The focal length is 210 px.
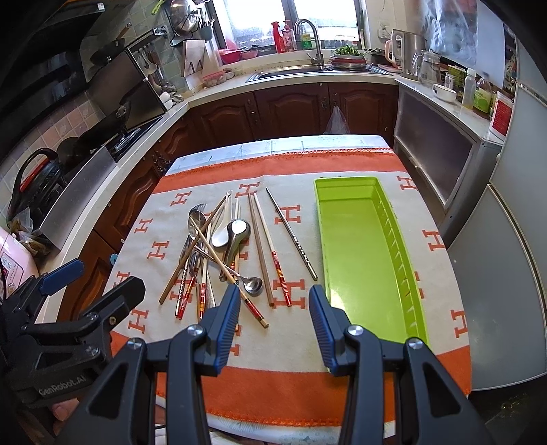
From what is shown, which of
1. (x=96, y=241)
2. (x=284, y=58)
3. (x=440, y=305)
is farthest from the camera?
(x=284, y=58)

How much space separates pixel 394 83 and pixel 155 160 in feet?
3.809

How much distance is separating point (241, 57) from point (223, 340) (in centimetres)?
166.7

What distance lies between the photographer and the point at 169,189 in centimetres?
50.8

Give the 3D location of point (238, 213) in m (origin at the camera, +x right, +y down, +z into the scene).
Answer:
(-0.069, -0.044, 0.395)

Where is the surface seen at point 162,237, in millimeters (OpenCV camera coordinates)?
(-236, 4, 398)

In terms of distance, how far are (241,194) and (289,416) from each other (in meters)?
0.402

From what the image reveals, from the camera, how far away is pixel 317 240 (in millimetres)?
328

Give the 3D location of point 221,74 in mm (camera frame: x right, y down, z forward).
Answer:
(-331, -1017, 1000)

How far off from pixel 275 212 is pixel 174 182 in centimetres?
33.5

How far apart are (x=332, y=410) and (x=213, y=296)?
23.1cm

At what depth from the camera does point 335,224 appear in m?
0.337

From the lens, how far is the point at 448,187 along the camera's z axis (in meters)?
0.539

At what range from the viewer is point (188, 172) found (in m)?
0.542

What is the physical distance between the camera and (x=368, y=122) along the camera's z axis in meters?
0.919

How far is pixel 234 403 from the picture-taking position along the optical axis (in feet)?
0.643

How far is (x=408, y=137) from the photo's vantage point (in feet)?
2.497

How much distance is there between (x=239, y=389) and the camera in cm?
20.8

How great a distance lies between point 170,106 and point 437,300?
127.7 cm

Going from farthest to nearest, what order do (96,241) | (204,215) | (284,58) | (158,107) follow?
(284,58) → (158,107) → (96,241) → (204,215)

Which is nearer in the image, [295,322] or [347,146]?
[295,322]

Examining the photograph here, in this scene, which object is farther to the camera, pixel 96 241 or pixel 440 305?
pixel 96 241

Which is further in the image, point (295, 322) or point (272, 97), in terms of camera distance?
point (272, 97)
